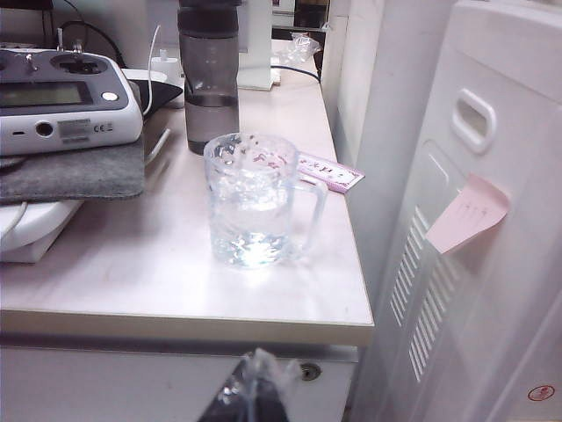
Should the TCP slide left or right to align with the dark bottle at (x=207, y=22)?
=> left
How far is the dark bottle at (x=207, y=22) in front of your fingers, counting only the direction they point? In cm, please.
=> ~43.0 cm
